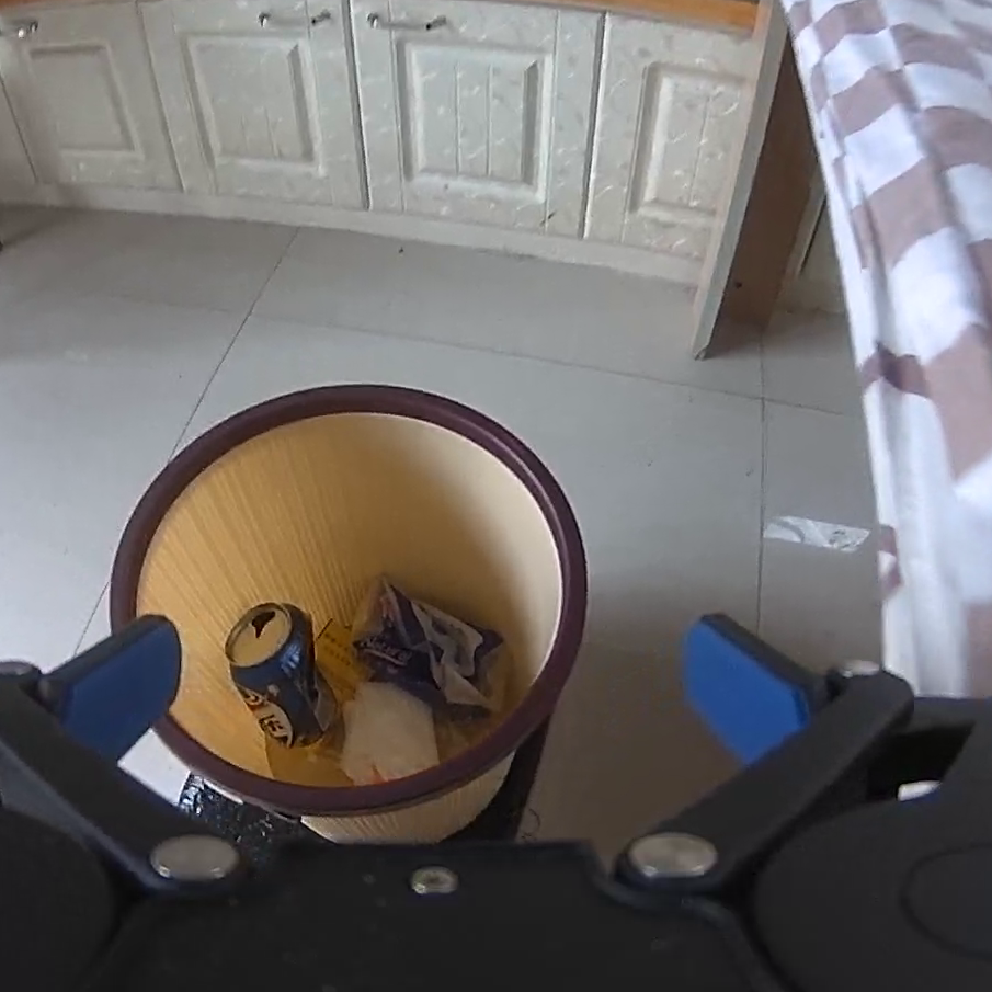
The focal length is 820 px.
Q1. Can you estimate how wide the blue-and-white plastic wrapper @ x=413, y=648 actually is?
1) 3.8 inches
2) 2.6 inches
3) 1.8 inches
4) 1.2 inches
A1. 2) 2.6 inches

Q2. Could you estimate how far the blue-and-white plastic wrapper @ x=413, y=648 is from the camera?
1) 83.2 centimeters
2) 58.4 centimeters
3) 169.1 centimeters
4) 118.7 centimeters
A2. 2) 58.4 centimeters

